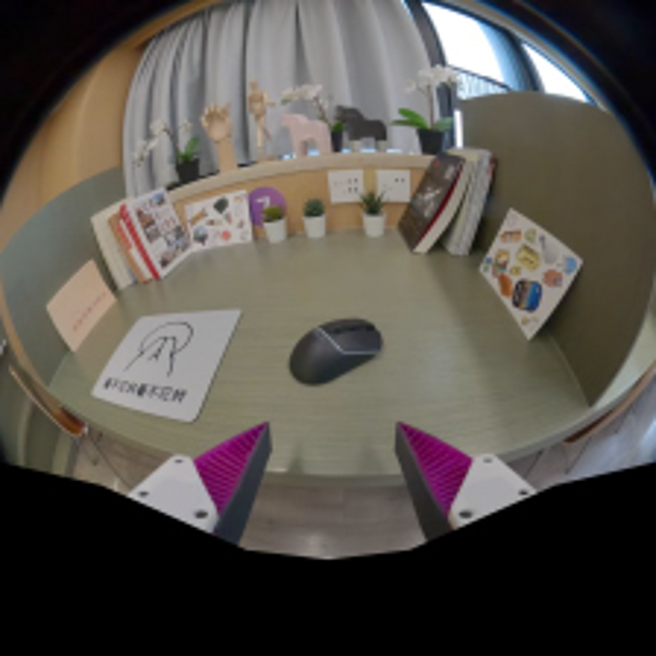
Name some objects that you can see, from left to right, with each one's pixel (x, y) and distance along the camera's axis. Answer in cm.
1. book: [153, 224], 45.6 cm
2. white mouse pad: [168, 364], 28.2 cm
3. book: [224, 218], 56.1 cm
4. purple round disc: [259, 197], 53.8 cm
5. small potted plant: [273, 218], 55.1 cm
6. small potted plant: [314, 212], 51.8 cm
7. black computer mouse: [326, 352], 24.6 cm
8. small potted plant: [373, 212], 52.5 cm
9. book: [423, 218], 44.1 cm
10. book: [472, 206], 38.3 cm
11. book: [531, 270], 26.5 cm

